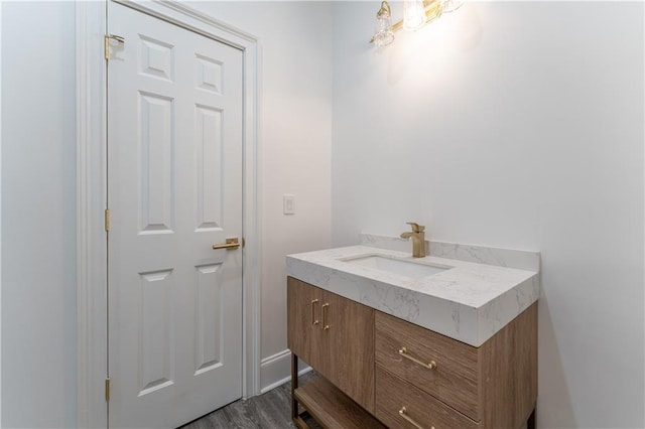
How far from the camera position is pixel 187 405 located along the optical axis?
1.42 m

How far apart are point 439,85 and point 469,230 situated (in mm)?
696

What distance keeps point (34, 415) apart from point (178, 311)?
0.58 metres

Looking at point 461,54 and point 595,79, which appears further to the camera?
point 461,54

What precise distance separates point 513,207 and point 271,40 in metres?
1.55

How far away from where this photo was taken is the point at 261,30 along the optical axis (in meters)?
1.63

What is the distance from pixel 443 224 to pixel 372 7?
132cm

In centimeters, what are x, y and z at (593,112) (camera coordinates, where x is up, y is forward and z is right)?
(34, 94, 89)

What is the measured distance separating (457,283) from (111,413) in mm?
1517

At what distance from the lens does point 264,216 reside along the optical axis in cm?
167

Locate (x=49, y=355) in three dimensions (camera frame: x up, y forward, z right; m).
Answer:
(-0.55, 1.11, -1.07)

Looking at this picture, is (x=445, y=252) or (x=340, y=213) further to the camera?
(x=340, y=213)

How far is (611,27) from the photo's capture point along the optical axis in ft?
2.97

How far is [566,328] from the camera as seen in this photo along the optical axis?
1.01 metres

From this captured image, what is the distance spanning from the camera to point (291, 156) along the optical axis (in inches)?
70.0

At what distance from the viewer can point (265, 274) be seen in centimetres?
169

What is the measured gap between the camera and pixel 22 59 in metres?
1.05

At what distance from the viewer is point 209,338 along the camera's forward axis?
4.90 feet

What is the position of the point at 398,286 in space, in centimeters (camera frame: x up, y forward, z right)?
(-23, 89, 24)

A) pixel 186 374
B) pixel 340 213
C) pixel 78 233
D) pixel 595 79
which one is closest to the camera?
pixel 595 79

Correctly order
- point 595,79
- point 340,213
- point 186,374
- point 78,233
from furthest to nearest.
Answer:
1. point 340,213
2. point 186,374
3. point 78,233
4. point 595,79

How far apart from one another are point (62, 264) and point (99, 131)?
55 centimetres

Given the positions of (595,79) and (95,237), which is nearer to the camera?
(595,79)
